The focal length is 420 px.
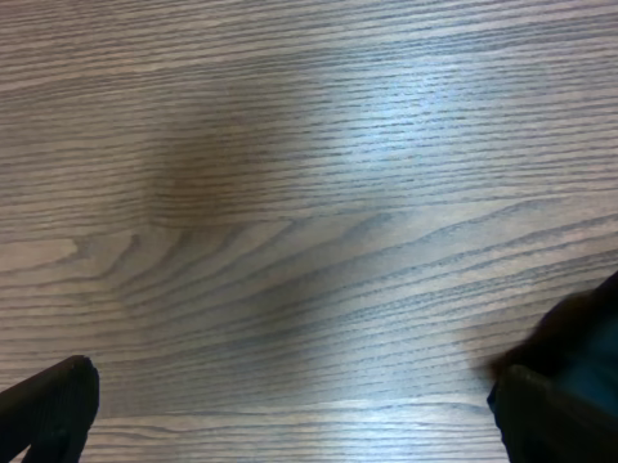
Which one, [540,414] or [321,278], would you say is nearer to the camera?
[540,414]

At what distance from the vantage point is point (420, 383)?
262mm

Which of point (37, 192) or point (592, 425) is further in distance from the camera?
point (37, 192)

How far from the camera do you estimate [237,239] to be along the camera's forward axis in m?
0.244

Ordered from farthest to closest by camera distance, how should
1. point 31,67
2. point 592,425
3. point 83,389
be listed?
point 31,67, point 83,389, point 592,425

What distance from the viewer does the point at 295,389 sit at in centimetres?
26.4

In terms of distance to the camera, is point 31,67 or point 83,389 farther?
point 31,67

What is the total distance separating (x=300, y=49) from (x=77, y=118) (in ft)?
0.427

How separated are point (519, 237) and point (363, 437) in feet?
0.521

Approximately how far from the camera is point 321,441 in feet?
0.891

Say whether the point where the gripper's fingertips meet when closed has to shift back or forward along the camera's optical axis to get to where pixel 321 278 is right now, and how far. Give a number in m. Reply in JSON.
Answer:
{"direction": "forward", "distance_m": 0.153}

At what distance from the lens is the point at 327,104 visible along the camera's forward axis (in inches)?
8.96

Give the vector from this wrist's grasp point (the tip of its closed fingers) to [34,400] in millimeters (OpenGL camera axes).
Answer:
(-46, 4, 23)

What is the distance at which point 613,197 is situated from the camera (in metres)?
0.236

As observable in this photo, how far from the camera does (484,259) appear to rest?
0.244 meters

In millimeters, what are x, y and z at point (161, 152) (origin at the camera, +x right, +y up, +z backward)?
(-83, 45, -234)

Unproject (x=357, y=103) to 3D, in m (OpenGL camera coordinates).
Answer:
(0.026, 0.069, -0.227)

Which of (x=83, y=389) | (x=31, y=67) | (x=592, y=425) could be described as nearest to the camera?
(x=592, y=425)

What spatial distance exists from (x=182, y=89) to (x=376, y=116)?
0.107m

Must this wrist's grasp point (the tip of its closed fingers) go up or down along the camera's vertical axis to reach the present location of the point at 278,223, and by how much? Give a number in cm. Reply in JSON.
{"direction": "up", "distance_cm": 3.9}

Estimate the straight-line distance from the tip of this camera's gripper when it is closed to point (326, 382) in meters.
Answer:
0.179

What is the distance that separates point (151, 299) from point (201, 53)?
0.477ft

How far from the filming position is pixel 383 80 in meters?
0.224

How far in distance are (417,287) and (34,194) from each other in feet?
0.762

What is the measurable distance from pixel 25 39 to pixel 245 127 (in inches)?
5.06

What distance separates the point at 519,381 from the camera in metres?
0.087

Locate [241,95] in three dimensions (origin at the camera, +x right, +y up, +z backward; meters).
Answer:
(-0.037, 0.074, -0.227)
